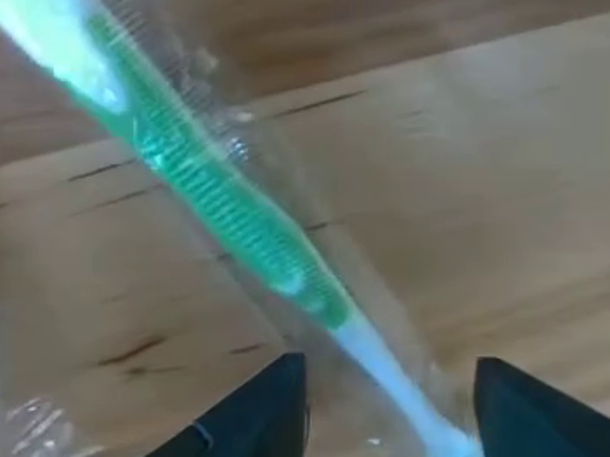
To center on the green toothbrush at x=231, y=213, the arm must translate left.
